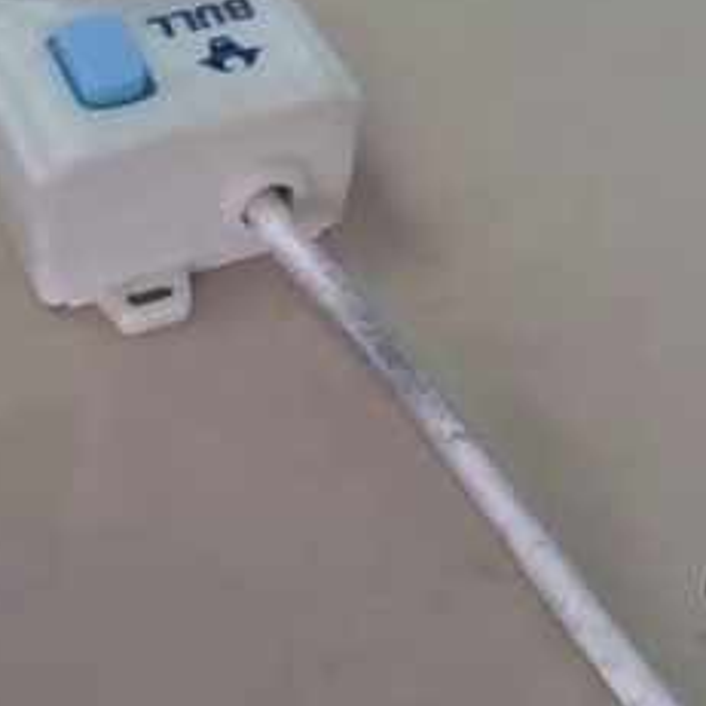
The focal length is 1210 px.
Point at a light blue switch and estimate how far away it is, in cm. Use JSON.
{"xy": [96, 53], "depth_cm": 19.3}
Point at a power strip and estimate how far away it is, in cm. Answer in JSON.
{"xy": [136, 99], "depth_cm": 19.1}
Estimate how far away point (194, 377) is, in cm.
20.7
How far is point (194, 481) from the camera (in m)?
0.20
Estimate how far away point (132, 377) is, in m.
0.21
